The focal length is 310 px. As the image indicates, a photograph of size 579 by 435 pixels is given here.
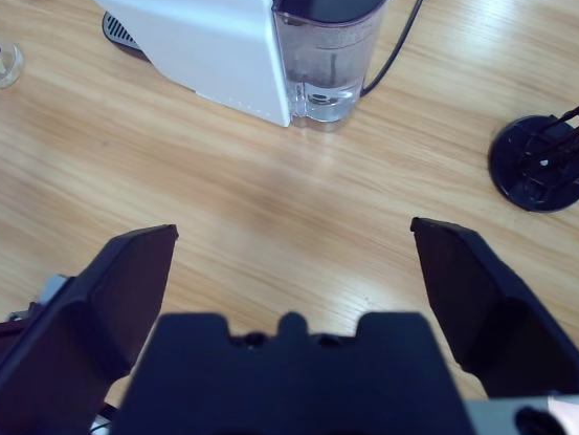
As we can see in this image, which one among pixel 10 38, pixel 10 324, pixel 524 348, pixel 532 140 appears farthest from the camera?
pixel 10 38

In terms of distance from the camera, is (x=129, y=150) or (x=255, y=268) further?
(x=129, y=150)

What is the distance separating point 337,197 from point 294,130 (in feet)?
0.317

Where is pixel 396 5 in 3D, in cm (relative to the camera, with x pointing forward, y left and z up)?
(39.7, -13.1, 25.9)

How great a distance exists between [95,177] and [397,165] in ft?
1.201

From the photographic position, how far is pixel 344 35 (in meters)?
0.223

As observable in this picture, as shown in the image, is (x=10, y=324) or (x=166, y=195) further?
(x=166, y=195)

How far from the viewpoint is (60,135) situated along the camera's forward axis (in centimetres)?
40.9

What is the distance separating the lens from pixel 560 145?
32.6 centimetres

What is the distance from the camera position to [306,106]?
0.333 metres

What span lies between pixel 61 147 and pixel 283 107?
0.293 m

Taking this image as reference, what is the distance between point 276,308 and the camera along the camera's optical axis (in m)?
0.345

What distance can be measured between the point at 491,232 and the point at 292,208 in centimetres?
22.4

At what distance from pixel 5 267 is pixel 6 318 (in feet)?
0.207

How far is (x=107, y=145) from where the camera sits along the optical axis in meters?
0.400

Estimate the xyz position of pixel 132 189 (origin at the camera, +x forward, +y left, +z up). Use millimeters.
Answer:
(387, 191, 34)

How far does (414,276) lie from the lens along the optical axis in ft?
1.112

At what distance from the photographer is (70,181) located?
39.6 centimetres

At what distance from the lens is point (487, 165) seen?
354mm

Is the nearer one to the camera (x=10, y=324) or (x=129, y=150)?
(x=10, y=324)

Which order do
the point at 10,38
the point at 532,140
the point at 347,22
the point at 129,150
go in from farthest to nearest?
the point at 10,38
the point at 129,150
the point at 532,140
the point at 347,22

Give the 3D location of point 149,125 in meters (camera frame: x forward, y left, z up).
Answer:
(0.400, 0.174, 0.114)

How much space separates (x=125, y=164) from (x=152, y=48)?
136mm
